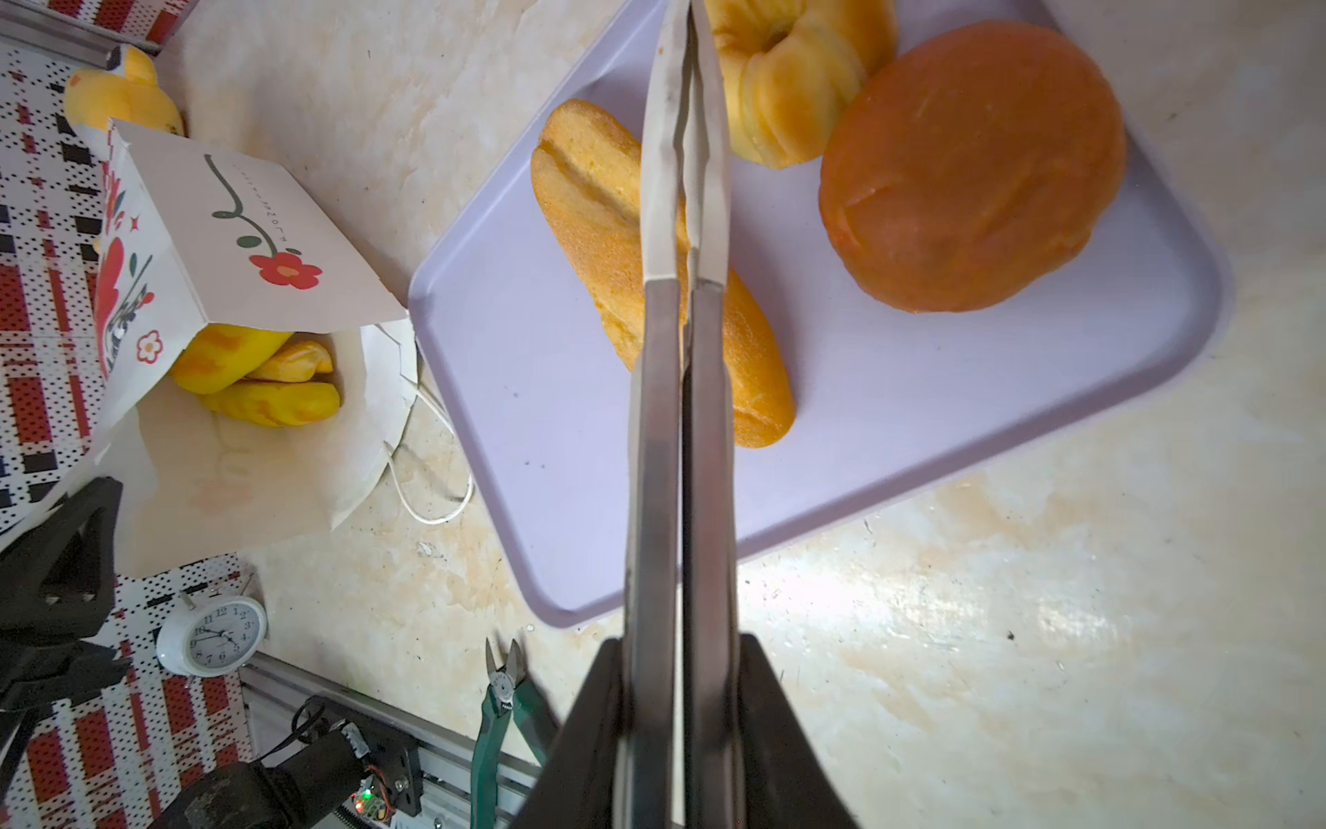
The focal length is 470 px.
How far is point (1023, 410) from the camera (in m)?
0.189
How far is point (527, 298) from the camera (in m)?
0.310
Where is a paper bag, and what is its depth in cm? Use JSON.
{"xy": [223, 246], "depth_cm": 30.7}
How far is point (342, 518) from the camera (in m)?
0.444
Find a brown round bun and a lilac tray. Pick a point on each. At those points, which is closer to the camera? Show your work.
Brown round bun: pixel (974, 157), depth ≈ 14.8 cm
Lilac tray: pixel (927, 392), depth ≈ 20.4 cm
Comparison: 14.8 < 20.4
Answer: brown round bun
